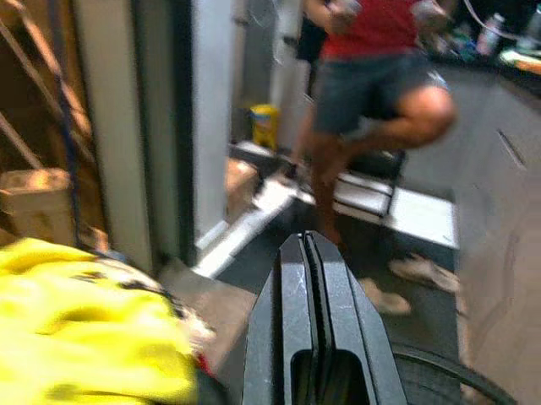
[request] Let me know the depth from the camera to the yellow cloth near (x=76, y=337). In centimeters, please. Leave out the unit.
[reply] 25.5
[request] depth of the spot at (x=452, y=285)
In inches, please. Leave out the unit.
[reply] 48.9
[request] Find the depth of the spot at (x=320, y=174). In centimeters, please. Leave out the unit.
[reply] 122.1
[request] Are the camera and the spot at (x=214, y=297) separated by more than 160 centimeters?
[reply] No
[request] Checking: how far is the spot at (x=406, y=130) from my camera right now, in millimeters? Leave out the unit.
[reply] 1005
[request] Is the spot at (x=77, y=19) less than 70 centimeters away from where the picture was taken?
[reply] No
